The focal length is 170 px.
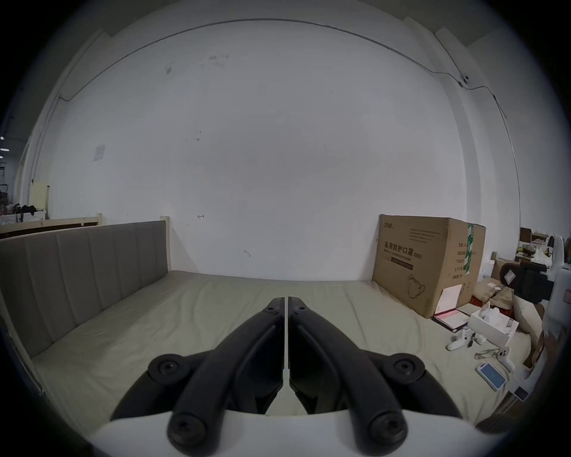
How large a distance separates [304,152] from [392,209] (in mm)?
775

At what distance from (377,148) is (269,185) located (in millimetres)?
874

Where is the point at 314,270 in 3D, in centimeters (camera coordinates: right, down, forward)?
(19.3, 28.1, 111.9)

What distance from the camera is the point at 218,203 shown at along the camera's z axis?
1.038 metres

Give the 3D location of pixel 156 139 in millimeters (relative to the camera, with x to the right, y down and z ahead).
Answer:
(-1013, -702, 945)

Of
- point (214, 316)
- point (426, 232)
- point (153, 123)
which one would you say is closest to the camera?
point (214, 316)

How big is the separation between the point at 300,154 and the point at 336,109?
19.69 inches

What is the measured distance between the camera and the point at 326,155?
1.063m

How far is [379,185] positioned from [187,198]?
4.497ft

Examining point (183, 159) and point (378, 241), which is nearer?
point (183, 159)

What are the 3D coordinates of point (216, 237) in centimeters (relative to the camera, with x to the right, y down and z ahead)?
(-45.7, 5.6, 105.5)

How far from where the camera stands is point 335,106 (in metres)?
1.031

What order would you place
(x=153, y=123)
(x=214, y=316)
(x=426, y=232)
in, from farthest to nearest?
(x=153, y=123)
(x=426, y=232)
(x=214, y=316)

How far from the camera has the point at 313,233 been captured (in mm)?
1101

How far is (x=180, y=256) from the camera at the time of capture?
104.5 centimetres

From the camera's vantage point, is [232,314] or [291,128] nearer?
[232,314]

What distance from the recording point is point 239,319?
60.2 centimetres

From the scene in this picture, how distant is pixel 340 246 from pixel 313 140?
29.53 inches

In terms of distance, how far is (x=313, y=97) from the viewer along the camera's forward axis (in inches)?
39.94

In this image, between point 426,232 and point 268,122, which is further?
point 268,122

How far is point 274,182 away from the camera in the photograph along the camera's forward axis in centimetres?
105.4

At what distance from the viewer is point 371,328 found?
562 millimetres

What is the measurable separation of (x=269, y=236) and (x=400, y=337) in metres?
0.903
